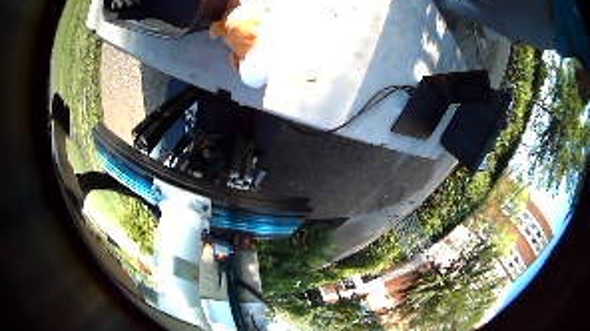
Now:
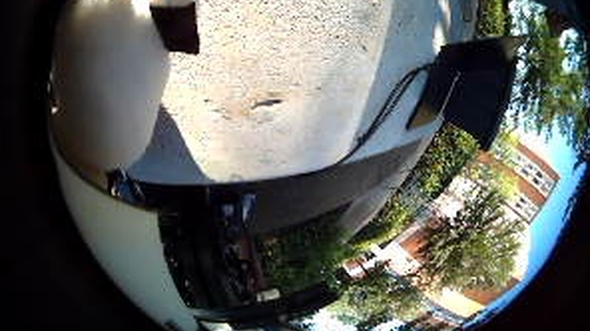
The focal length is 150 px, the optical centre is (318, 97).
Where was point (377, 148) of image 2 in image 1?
[368, 137]
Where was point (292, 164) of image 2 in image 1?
[313, 115]
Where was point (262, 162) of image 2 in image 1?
[300, 107]
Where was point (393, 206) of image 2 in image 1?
[389, 239]
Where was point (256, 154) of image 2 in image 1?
[300, 102]
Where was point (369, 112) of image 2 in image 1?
[359, 102]
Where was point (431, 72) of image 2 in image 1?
[413, 93]
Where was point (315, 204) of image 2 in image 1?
[314, 205]
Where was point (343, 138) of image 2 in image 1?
[342, 112]
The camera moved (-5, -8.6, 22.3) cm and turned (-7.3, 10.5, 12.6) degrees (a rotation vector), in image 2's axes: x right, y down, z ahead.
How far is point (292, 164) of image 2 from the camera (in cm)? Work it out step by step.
Match in image 1: (313, 115)
Lens distortion: small
Corrected for the turn = (313, 115) rotated by (7.3, -10.5, -12.6) degrees = (287, 100)
Parallax in y = 100 - 164 = -64 px
Pixels from centre = 100 - 97 = 3 px
Depth = (focal length * move down - pixels from centre * move ahead) / parallax = (150 * (-8.6) - 3 * 22.3) / (-64) = (-1290 - 66.9) / (-64) = -1356.9 / (-64) = 21.2 cm
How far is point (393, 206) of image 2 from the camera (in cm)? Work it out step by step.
Match in image 1: (389, 239)
Lens distortion: too large to triangulate
Estimated depth: about 357.5 cm
